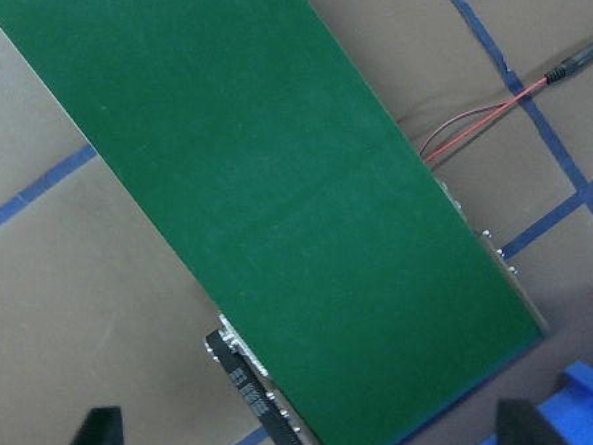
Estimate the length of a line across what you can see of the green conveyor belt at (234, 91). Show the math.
Real size ≈ 14.5 cm
Edges: (121, 179), (322, 23)
Size in pixels = √((322 − 121)² + (179 − 23)²) = 254 px
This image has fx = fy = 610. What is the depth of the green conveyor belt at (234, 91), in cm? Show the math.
Depth = focal length × real size / size in pixels = 610 × 14.5 / 254 = 34.8 cm
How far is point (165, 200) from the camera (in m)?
0.355
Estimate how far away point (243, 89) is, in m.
0.352
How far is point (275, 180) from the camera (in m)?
0.358
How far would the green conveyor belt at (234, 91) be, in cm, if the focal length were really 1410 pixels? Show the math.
Depth = focal length × real size / size in pixels = 1410 × 14.5 / 254 = 80.5 cm
